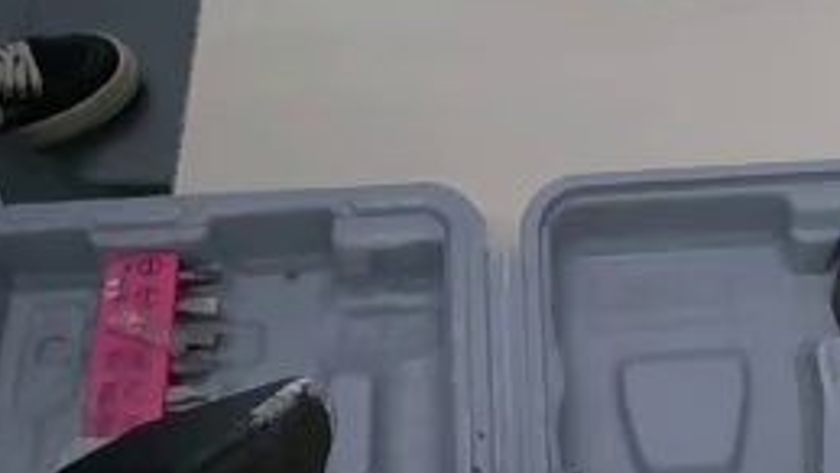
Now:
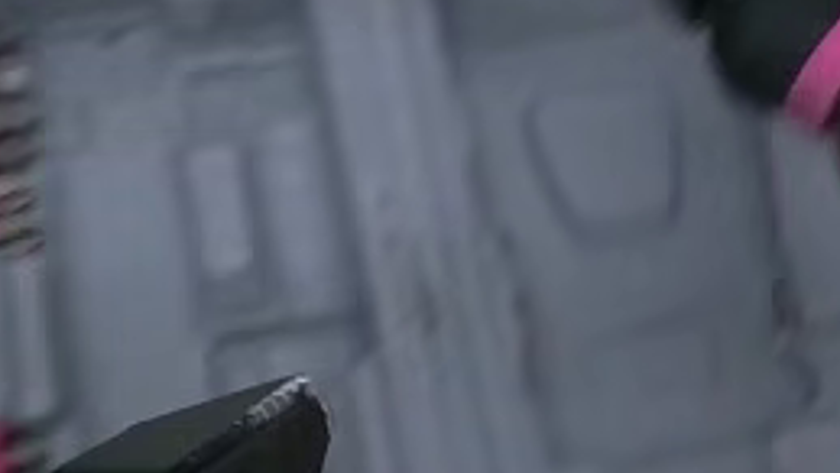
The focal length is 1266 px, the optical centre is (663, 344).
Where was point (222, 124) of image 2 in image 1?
[365, 356]
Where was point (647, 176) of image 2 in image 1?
[714, 434]
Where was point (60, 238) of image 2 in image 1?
hidden
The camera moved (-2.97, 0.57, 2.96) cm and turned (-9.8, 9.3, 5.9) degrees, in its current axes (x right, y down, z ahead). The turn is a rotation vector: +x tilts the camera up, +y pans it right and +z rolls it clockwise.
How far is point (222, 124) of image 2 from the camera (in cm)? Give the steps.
Same point in image 1: (365, 356)
Lens distortion: small
With the camera's turn undone = (365, 356) rotated by (9.8, -9.3, -5.9) degrees = (124, 176)
Parallax in x = 124 - 222 = -98 px
Pixels from centre = 124 - 663 = -539 px
Depth = (focal length · move right - pixels from centre · move ahead) / parallax = (1266 · (-2.97) - (-539) · 2.96) / (-98) = (-3760.02 - (-1595.44)) / (-98) = -2164.58 / (-98) = 22.1 cm
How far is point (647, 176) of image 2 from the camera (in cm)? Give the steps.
Same point in image 1: (714, 434)
Lens distortion: small
With the camera's turn undone = (714, 434) rotated by (9.8, -9.3, -5.9) degrees = (505, 222)
Parallax in x = 505 - 647 = -142 px
Pixels from centre = 505 - 663 = -158 px
Depth = (focal length · move right - pixels from centre · move ahead) / parallax = (1266 · (-2.97) - (-158) · 2.96) / (-142) = (-3760.02 - (-467.68)) / (-142) = -3292.34 / (-142) = 23.2 cm
